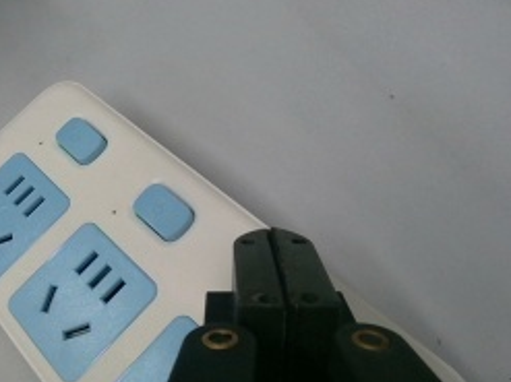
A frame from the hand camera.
Input: After swapping the positions of the power strip @ column 85, row 228 and the blue button @ column 164, row 211 in an editor, which side of the blue button @ column 164, row 211 is the power strip @ column 85, row 228 on, right or left? Return JSON.
Output: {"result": "right"}
Input: If this photo were printed on clear film and viewed from the back, would the blue button @ column 164, row 211 be on the right or left of the power strip @ column 85, row 228? Return JSON.
Output: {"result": "left"}
